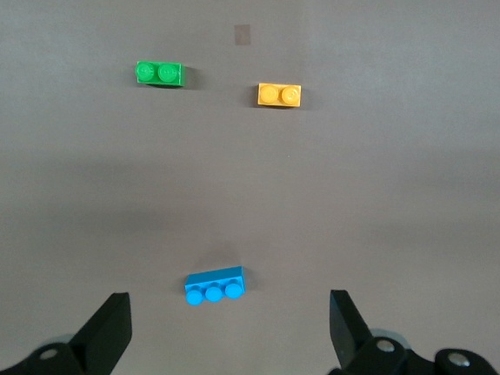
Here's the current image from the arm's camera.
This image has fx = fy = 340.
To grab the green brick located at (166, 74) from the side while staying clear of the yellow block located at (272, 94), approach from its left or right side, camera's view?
left
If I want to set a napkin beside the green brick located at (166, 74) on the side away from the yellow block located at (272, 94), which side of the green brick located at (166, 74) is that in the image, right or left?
left
